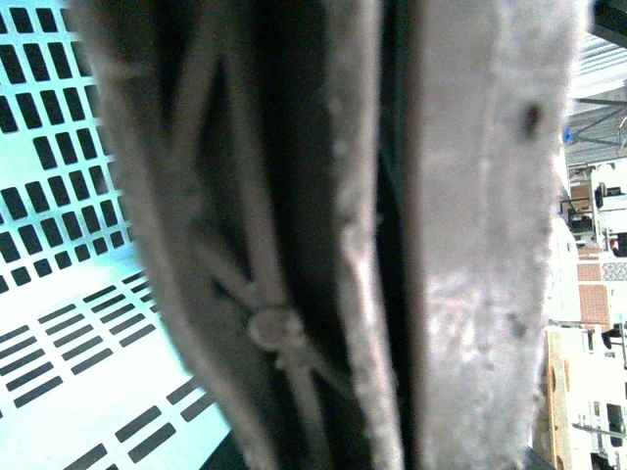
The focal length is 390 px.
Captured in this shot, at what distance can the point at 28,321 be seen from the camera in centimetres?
24.7

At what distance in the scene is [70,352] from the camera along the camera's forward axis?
23.1 cm

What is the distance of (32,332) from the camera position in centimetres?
24.1

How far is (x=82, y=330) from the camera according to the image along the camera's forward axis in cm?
24.7
